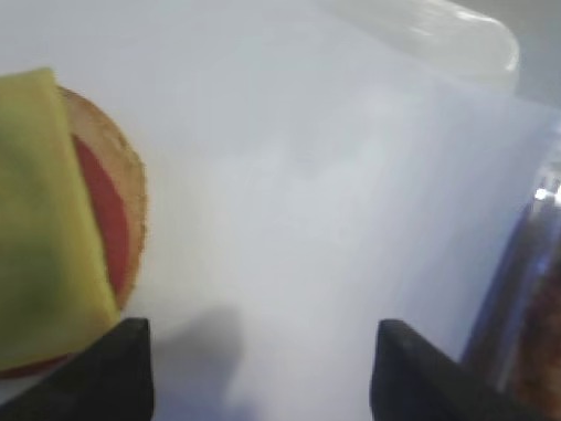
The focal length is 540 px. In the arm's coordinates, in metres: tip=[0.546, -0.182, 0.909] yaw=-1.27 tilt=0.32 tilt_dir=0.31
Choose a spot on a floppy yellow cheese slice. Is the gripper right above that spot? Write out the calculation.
Floppy yellow cheese slice: at (10, 290)
Where the gripper would land: (262, 303)
Error right in the picture ≈ -0.072 m
Error up in the picture ≈ 0.011 m
Picture right, in the arm's axes = (cos(yaw), sin(yaw)) = (cos(-1.27), sin(-1.27)) = (0.296, -0.955)
Picture up, in the arm's axes = (-sin(yaw), cos(yaw)) = (0.955, 0.296)
Move = error right × picture right + error up × picture up = -0.072 × (0.296, -0.955) + 0.011 × (0.955, 0.296) = (-0.011, 0.072) m
Goal = tip + move = (0.546, -0.182) + (-0.011, 0.072) = (0.535, -0.110) m
Length of the move = √((-0.011)² + 0.072²) = 0.073 m
Lined up (within 0.02 m)? 0.073 ≥ 0.02, so no
